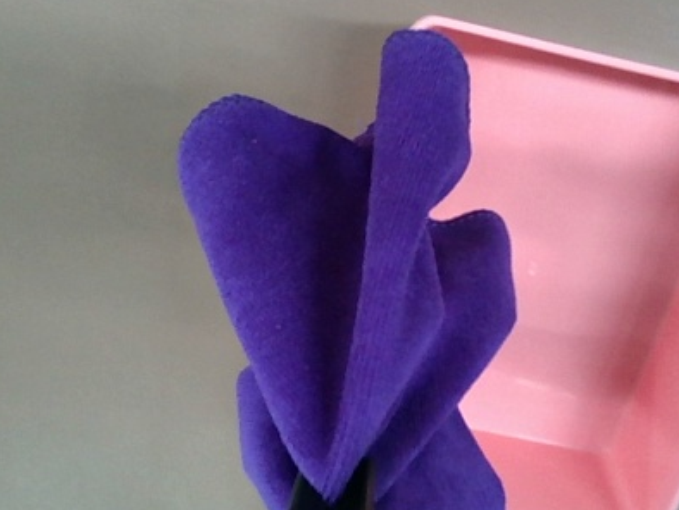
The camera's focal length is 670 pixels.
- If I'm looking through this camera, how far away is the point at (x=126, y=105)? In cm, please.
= 46.8
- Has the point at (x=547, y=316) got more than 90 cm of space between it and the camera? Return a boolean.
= False
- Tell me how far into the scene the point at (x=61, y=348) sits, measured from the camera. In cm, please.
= 55.4
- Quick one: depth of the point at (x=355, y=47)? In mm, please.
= 434
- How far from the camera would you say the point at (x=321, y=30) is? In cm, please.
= 43.2
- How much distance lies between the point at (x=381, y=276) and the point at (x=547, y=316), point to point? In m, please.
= 0.362
